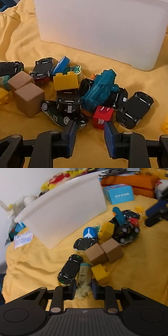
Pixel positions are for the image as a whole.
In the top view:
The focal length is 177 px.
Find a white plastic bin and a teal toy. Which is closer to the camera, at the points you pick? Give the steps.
White plastic bin: at (104, 19), depth ~ 25.6 cm
Teal toy: at (102, 88), depth ~ 20.7 cm
Compare the depths: 20.7 < 25.6
Closer: teal toy
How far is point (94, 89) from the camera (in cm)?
20.8
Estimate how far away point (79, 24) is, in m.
0.281
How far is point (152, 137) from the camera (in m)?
0.194
